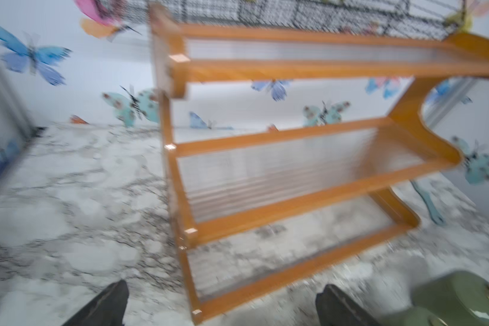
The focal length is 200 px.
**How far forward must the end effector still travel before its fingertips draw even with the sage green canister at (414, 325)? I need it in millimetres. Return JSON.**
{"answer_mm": 78}

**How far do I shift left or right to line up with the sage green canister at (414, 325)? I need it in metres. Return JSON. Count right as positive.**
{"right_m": 0.237}

